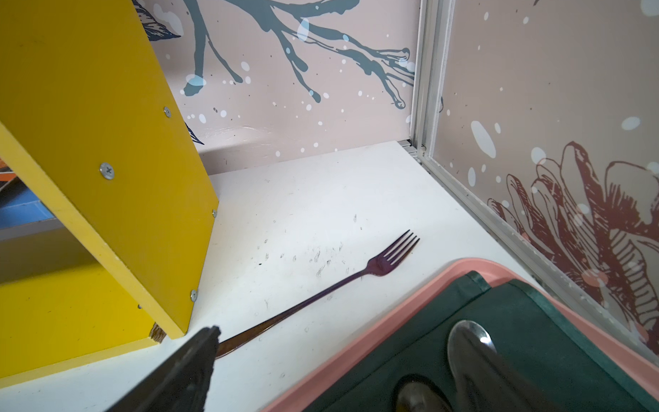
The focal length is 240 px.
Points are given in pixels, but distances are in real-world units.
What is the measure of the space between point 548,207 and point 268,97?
451 mm

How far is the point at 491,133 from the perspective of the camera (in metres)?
0.341

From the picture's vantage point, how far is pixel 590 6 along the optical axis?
0.207 m

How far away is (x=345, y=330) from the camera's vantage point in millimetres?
207

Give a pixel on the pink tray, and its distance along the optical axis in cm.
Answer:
(395, 320), 20.2 cm

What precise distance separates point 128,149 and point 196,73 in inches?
11.58

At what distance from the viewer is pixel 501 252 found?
0.824 feet

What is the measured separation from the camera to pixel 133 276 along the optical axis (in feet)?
0.543

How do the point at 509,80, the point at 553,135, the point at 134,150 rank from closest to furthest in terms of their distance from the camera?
the point at 134,150
the point at 553,135
the point at 509,80

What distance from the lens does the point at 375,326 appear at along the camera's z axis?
19.7 cm

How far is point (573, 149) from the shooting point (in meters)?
0.244

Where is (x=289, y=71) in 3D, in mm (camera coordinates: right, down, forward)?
(-72, -229, 436)

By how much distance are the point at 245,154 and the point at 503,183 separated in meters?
0.447

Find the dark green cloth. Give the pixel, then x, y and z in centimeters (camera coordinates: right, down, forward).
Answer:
(544, 342), at (15.4, 9.1, 17.1)

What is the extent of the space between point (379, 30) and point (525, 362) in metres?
0.477

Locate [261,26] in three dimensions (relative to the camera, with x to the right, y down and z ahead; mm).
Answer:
(-113, -279, 396)

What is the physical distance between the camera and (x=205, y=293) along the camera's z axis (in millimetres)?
248

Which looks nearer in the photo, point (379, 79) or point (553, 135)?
point (553, 135)

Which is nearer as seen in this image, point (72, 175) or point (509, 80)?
point (72, 175)
